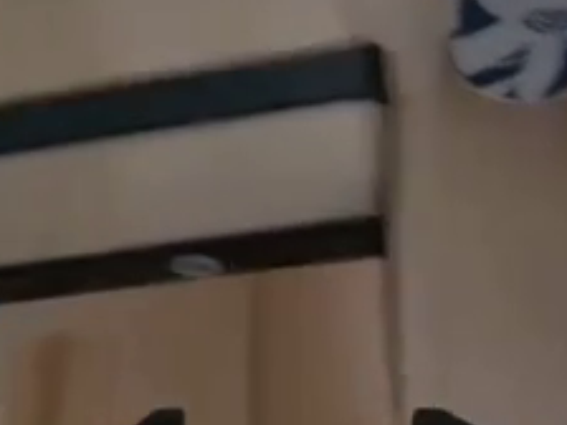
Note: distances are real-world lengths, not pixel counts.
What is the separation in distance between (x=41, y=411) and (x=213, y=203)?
0.574 feet

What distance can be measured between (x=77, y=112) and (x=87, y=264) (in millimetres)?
36

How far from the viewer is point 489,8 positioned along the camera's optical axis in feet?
0.988

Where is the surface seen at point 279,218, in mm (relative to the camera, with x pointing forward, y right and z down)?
(148, -1, 1)

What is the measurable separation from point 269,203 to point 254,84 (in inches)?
1.29

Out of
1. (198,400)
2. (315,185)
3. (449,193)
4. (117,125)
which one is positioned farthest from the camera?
(449,193)

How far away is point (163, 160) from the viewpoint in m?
0.159

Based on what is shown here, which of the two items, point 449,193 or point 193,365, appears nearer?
point 193,365

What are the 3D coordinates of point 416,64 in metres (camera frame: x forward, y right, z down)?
(0.364, 0.056, -0.062)

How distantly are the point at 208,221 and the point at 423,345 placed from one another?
0.526 feet

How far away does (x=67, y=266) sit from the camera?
150mm

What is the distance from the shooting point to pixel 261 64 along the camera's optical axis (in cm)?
12.4

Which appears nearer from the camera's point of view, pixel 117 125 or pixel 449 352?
pixel 117 125

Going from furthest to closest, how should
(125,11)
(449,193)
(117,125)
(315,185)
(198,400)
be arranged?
1. (449,193)
2. (198,400)
3. (125,11)
4. (315,185)
5. (117,125)

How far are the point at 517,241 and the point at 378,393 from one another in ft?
0.261

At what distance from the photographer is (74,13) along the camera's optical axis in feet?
0.610

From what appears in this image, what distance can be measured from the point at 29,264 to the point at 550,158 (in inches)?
9.29

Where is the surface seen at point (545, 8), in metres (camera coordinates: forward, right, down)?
(0.293, 0.088, -0.068)

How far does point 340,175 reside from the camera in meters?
0.152

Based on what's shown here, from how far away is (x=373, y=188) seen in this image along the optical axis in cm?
15.0

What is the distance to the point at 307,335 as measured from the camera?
0.975 ft

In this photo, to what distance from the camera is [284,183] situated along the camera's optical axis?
153mm

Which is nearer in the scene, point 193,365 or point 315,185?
point 315,185
